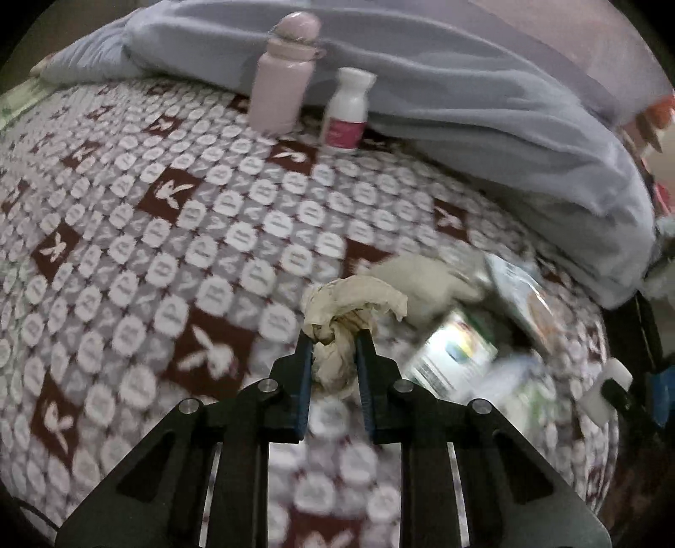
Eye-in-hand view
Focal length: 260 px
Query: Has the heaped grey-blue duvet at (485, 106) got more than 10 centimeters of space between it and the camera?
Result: Yes.
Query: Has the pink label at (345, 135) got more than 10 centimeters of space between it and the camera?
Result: Yes.
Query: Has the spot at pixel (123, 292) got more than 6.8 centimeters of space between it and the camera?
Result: Yes.
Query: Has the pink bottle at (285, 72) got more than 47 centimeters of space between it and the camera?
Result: No.
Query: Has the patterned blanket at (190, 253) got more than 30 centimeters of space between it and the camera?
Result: No.
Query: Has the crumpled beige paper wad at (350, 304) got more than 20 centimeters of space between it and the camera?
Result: No.
